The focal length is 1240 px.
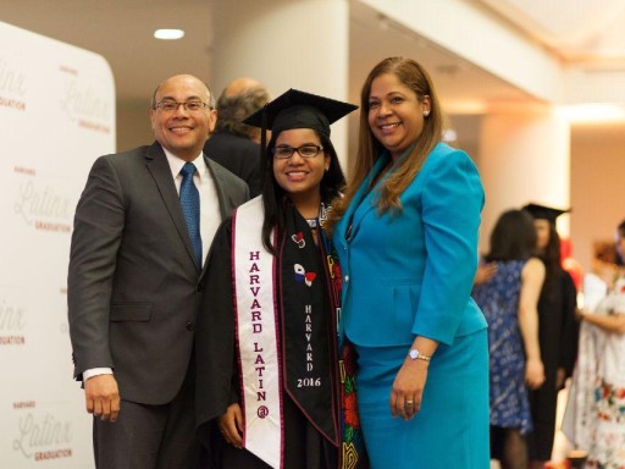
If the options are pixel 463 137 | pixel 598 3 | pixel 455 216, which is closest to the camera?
pixel 455 216

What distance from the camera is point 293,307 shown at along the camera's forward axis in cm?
363

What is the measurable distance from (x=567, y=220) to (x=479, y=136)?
63.6 inches

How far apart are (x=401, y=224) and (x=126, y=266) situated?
2.92 ft

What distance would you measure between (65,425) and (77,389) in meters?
0.18

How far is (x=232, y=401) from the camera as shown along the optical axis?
3.65m

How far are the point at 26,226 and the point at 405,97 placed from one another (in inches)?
86.0

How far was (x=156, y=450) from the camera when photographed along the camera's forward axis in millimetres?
3825

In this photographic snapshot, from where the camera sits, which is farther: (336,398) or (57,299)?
(57,299)

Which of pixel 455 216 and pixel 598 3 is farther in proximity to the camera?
pixel 598 3

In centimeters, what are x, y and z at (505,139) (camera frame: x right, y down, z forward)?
(211, -103, 1354)

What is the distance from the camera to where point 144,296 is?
3805 millimetres

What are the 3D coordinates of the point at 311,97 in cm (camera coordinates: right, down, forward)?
(0, -41, 373)

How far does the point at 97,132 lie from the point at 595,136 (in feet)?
40.0

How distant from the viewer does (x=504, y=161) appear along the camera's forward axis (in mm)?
13534

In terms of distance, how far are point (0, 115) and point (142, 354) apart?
173 centimetres

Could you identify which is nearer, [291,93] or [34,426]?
[291,93]

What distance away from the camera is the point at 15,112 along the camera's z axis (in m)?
5.17

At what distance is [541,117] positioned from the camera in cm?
1362

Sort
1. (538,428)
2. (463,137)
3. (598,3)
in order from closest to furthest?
(538,428), (598,3), (463,137)

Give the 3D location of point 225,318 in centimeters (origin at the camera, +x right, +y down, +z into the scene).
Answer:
(-26, 25, 366)

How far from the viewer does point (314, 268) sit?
3.67m

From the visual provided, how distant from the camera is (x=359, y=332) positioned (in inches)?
141
